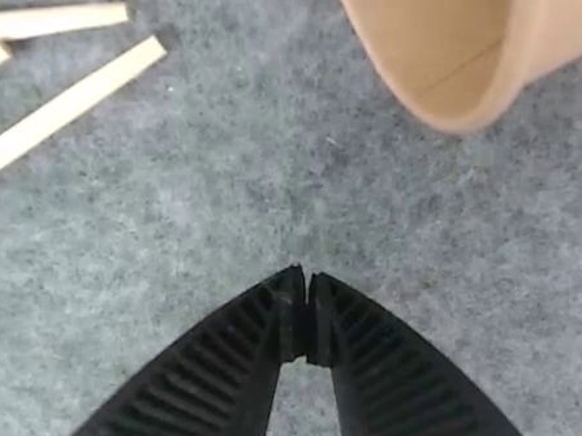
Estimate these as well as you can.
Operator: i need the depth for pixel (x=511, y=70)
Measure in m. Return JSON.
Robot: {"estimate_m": 0.063}
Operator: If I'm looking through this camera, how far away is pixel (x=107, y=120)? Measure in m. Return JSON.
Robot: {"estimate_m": 0.127}
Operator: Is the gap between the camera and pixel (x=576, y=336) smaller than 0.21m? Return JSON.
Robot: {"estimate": true}
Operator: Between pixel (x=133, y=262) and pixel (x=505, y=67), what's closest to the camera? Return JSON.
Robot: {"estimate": "pixel (x=505, y=67)"}
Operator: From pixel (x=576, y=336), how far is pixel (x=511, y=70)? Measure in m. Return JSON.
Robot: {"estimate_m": 0.093}
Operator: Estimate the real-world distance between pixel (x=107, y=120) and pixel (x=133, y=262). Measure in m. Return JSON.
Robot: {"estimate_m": 0.031}
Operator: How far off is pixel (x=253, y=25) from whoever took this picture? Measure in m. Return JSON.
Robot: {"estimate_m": 0.121}
